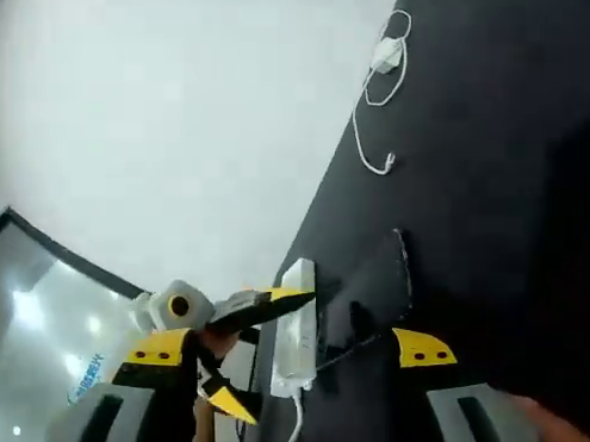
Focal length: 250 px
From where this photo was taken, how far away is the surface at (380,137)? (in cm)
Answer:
29.2 centimeters
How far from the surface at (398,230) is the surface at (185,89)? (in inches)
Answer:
20.8 inches
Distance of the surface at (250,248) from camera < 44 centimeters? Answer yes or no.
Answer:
No
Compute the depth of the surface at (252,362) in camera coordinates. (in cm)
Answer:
84.2 centimeters
